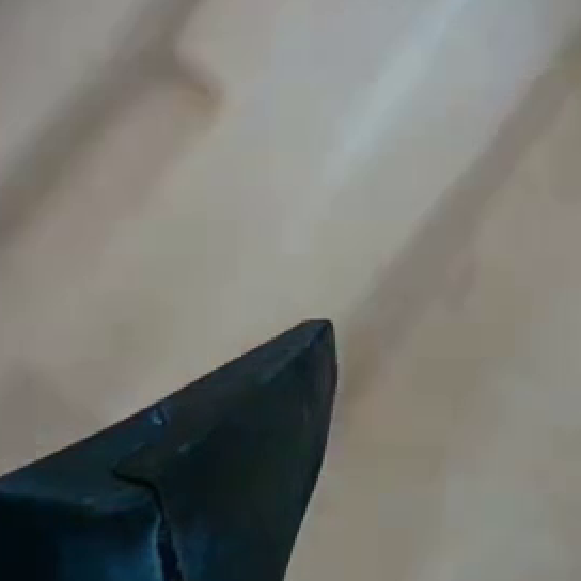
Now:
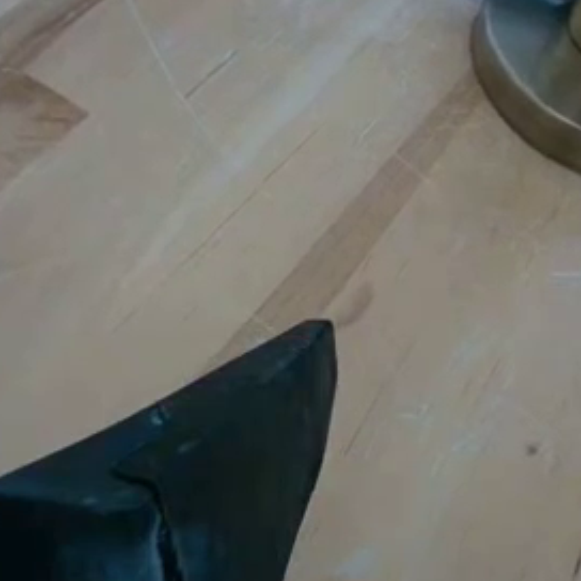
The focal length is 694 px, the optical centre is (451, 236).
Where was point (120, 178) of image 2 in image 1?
[267, 157]
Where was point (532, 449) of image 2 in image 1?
out of view
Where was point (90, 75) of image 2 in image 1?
[233, 50]
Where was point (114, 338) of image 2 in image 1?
[273, 306]
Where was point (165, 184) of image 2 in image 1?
[304, 163]
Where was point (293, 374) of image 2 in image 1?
on the gripper
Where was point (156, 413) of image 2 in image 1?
on the gripper
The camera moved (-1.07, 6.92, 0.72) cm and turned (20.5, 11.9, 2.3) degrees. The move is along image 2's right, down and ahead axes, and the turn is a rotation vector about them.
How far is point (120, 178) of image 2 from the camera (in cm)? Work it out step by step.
Same point in image 1: (267, 157)
Lens distortion: small
With the camera's turn undone = (267, 157) rotated by (-20.5, -11.9, -2.3) degrees = (94, 426)
Parallax in y = 426 - 178 = 248 px
Pixels from centre = 426 - 236 = 190 px
Depth = (focal length * move down - pixels from centre * move ahead) / parallax = (694 * 6.92 - 190 * 0.72) / 248 = (4802.48 - 136.8) / 248 = 4665.68 / 248 = 18.8 cm
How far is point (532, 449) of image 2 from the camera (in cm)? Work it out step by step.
Same point in image 1: out of view, so can't triangulate
Depth ~ 17.8 cm
